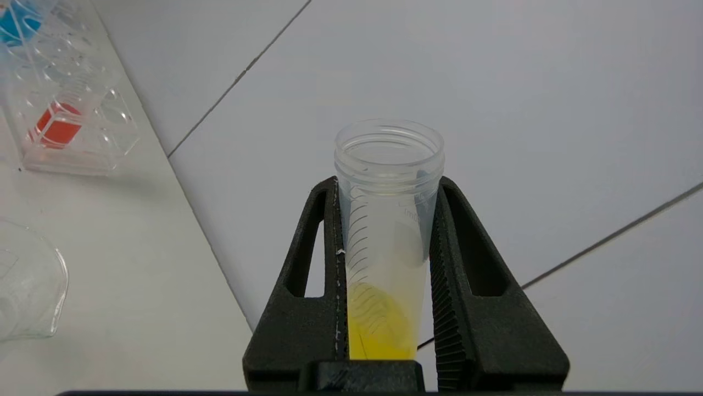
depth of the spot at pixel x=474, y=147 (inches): 13.5
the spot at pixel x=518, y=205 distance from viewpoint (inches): 12.8
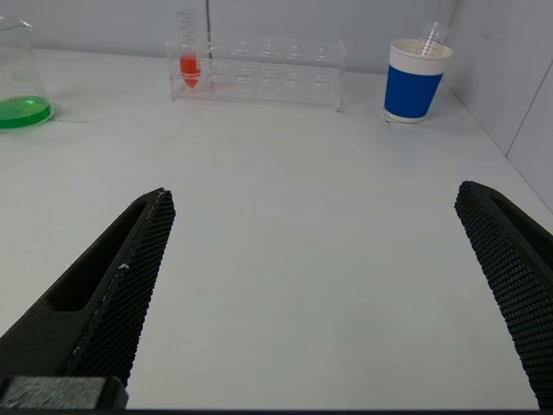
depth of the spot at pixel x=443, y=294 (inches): 10.8
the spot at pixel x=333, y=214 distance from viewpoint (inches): 13.5
